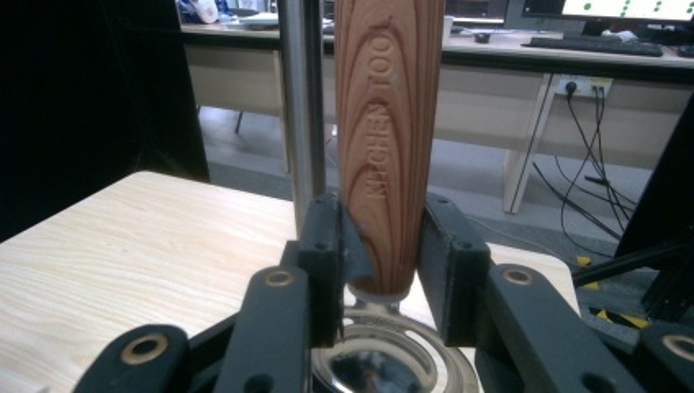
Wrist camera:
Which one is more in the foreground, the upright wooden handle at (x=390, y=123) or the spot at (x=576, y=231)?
upright wooden handle at (x=390, y=123)
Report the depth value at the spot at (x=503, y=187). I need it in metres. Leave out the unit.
1.937
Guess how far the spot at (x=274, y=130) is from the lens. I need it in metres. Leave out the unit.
2.349
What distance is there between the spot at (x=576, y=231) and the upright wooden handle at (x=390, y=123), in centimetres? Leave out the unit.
190.5
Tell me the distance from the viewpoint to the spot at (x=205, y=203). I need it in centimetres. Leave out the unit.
58.3
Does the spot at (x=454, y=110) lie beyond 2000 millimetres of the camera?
No.
